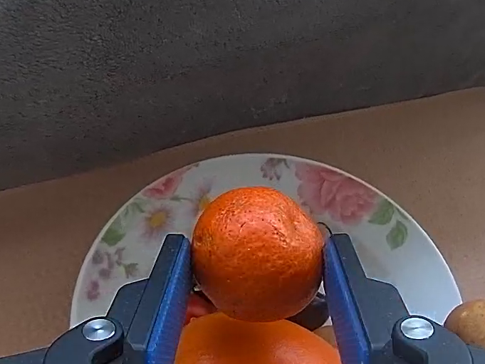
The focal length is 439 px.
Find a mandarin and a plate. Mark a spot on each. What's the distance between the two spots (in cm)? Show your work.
Mandarin: pixel (256, 252), depth ≈ 10.9 cm
Plate: pixel (417, 252), depth ≈ 21.2 cm
Gap in the image plane ≈ 8.9 cm
Depth gap = 21.2 - 10.9 = 10.3 cm
Total distance = √(gap in the image plane² + depth gap²) = √(8.9² + 10.3²) = 13.6 cm
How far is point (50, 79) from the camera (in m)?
0.15
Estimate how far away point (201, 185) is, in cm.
21.5
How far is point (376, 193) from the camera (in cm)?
22.8
